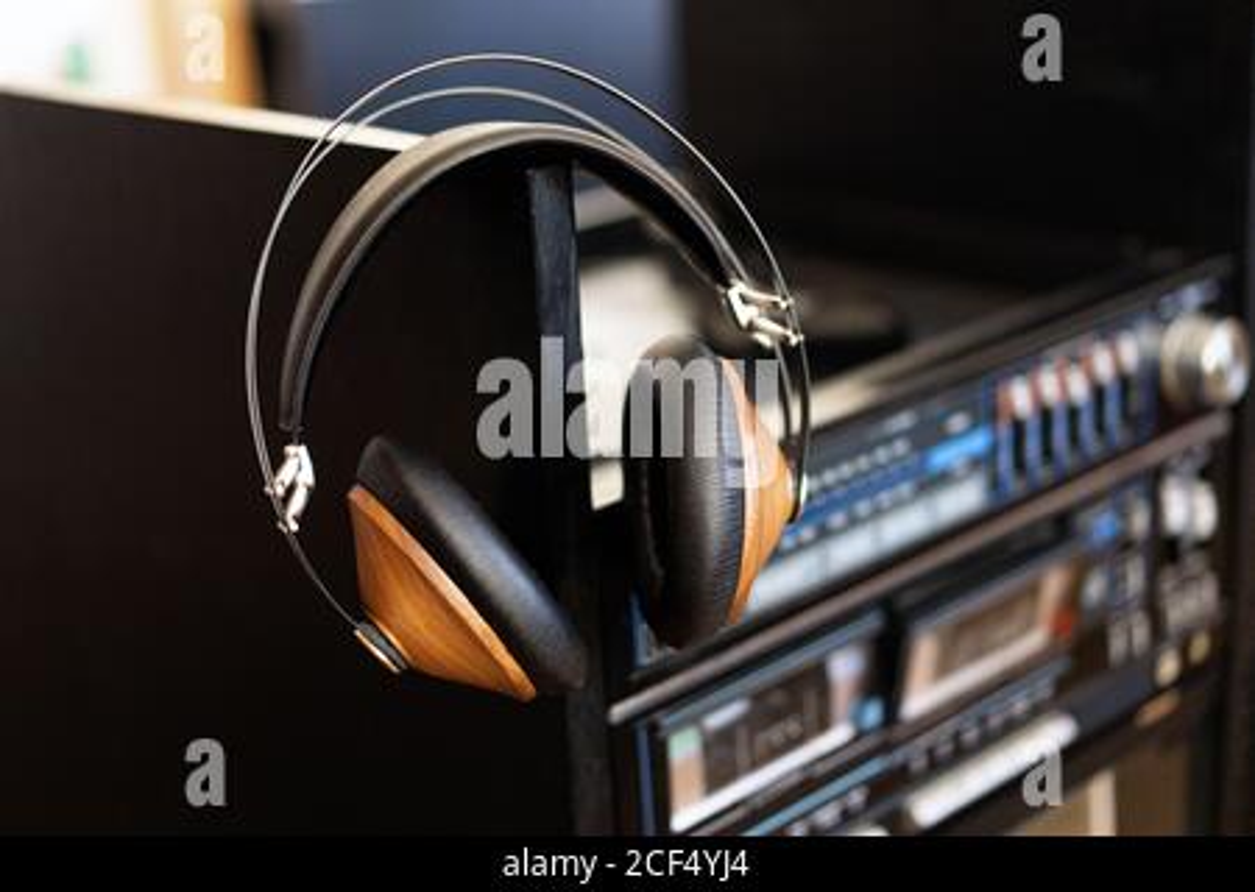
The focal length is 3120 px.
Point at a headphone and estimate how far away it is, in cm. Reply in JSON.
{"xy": [670, 494], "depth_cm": 101.2}
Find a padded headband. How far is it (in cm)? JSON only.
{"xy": [453, 157], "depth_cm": 96.8}
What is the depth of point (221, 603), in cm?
114.6
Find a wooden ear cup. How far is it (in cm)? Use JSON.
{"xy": [698, 491], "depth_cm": 100.5}
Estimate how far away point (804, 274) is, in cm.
142.4
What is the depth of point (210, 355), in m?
1.10
